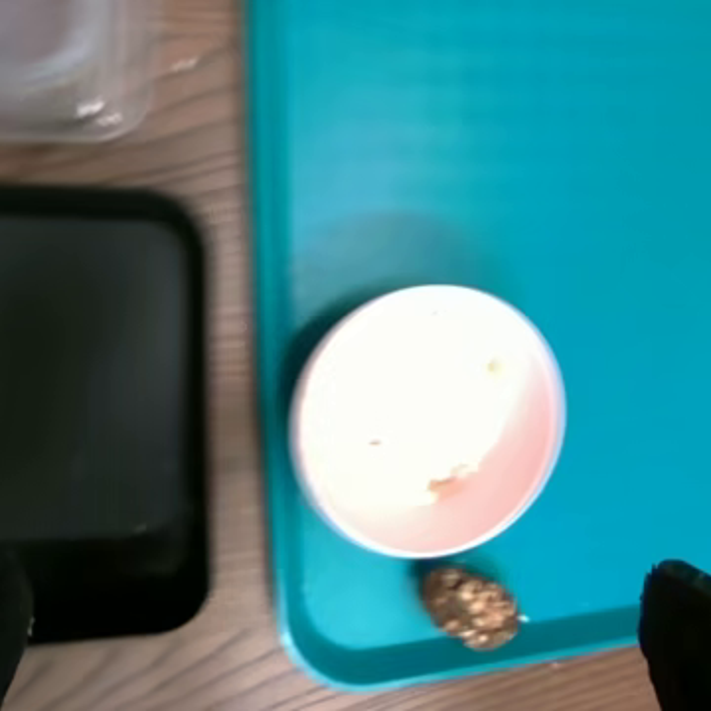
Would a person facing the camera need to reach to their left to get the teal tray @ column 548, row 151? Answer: yes
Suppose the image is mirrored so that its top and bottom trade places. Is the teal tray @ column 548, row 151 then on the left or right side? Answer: right
